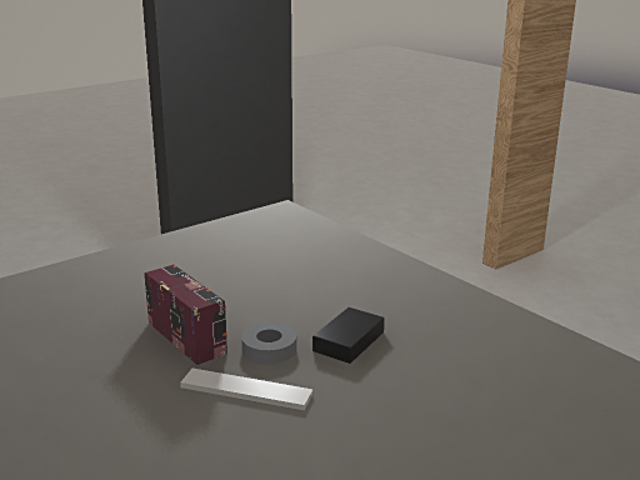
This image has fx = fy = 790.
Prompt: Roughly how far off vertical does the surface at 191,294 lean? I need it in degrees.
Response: 90°.

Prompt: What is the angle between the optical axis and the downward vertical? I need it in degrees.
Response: 67°.

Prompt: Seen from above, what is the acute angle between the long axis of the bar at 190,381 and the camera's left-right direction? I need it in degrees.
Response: 17°.

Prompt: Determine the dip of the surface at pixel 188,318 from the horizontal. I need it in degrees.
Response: 90°.

